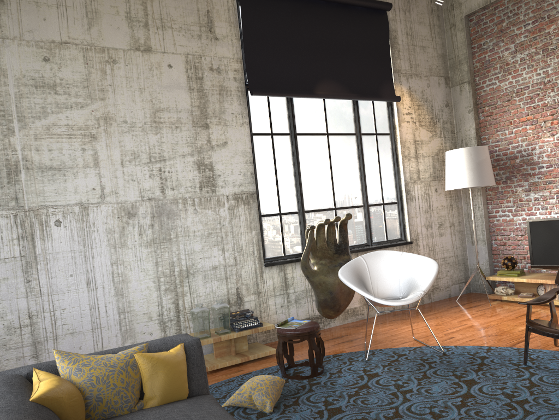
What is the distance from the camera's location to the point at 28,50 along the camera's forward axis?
4.77 metres

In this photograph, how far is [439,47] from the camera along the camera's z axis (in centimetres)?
777

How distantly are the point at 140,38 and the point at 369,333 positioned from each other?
14.2 feet

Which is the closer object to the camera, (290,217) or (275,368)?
(275,368)

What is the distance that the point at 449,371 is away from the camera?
4297 millimetres

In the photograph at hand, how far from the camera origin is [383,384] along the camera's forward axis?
13.6ft

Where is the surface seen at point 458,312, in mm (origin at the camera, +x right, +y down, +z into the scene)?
(2422, 1175, 6555)

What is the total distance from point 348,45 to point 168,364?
551 centimetres

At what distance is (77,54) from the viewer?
5006 millimetres

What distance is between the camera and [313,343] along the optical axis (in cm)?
450

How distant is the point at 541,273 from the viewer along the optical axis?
6852mm

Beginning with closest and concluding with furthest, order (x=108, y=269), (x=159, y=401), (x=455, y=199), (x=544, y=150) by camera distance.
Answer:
(x=159, y=401)
(x=108, y=269)
(x=544, y=150)
(x=455, y=199)

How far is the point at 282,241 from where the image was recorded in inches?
246

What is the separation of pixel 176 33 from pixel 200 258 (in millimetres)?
2592

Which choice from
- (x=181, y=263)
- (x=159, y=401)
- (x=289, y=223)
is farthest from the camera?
(x=289, y=223)

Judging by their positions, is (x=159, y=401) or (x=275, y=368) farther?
(x=275, y=368)

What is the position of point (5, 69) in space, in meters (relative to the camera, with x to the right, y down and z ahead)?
(-2.64, -1.50, 4.67)

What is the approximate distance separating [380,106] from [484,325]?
3421 mm

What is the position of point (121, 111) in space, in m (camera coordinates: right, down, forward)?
(-1.70, -1.23, 5.20)

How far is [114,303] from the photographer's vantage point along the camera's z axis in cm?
508

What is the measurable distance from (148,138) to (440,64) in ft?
16.3

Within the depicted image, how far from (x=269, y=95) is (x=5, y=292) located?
3632mm
